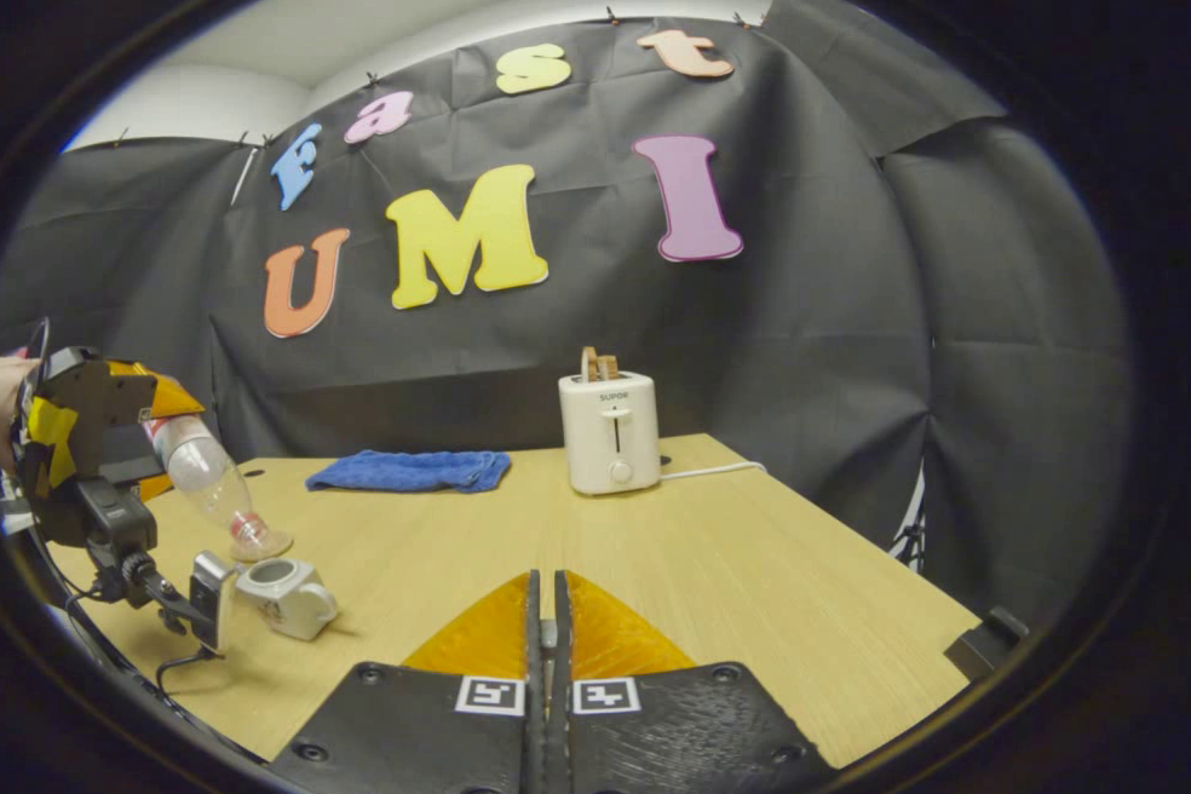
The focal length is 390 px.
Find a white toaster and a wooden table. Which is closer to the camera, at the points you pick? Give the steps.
White toaster: at (609, 431), depth ≈ 49.6 cm
Wooden table: at (742, 588), depth ≈ 24.9 cm
Compare the depths: 24.9 < 49.6
Answer: wooden table
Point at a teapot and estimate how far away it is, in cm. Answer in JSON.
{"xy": [288, 594], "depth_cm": 19.2}
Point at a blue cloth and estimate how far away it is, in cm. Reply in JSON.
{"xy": [409, 470], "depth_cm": 64.7}
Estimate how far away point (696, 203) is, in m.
0.588
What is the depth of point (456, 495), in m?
0.565
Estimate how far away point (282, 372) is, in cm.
85.9
